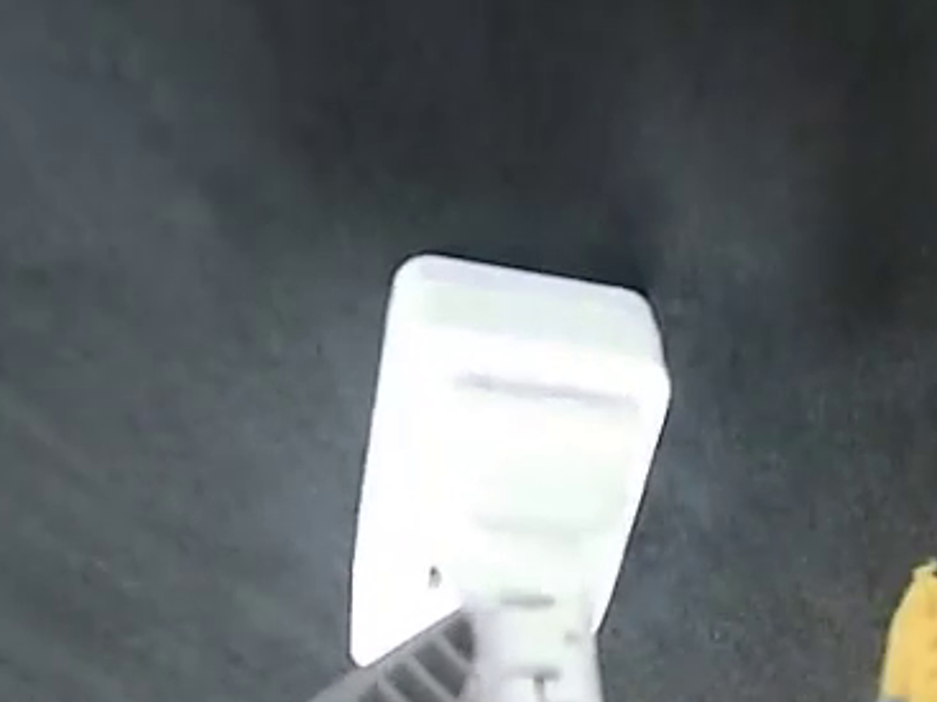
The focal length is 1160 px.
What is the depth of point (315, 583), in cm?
15.7
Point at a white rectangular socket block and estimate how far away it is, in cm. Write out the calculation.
Pixel: (524, 384)
Edges: (369, 456), (639, 495)
Size in the image = sqrt((639 - 369)^2 + (495 - 456)^2) = 273 px
Real size: about 3.0 cm
Depth = focal length * real size / size in the image = 1160 * 3.0 / 273 = 12.7 cm
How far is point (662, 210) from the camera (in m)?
0.133
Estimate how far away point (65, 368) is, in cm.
13.8
